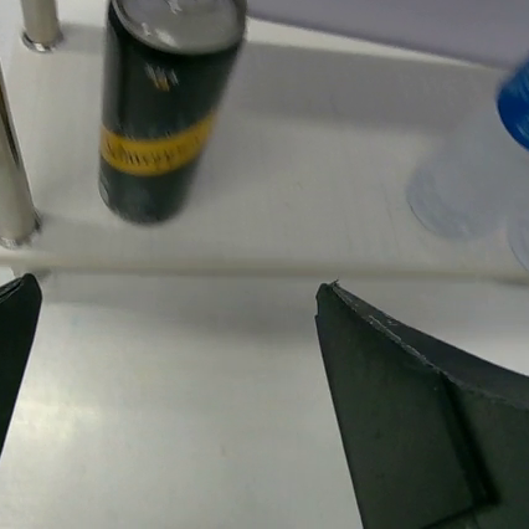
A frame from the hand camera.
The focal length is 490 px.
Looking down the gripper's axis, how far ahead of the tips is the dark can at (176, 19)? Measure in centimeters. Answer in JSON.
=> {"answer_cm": 9.6}
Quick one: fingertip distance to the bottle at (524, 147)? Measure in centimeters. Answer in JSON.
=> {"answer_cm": 22.2}
